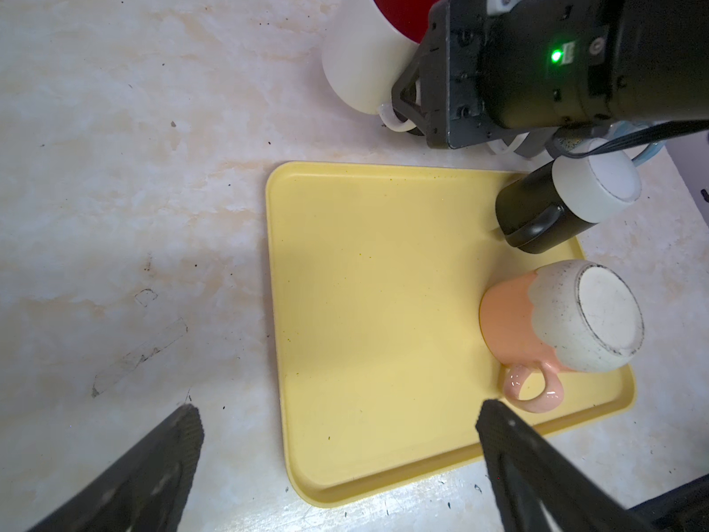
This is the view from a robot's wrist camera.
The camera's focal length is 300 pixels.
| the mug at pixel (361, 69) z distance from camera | 9.1 inches. |
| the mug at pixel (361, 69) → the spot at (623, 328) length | 11.1 inches. |
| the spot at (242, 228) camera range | 10.4 inches. |
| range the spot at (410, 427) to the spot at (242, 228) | 8.6 inches. |
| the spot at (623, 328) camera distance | 9.8 inches. |
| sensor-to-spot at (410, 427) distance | 10.3 inches. |
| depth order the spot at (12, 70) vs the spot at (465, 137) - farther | The spot at (12, 70). |
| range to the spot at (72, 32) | 10.4 inches. |
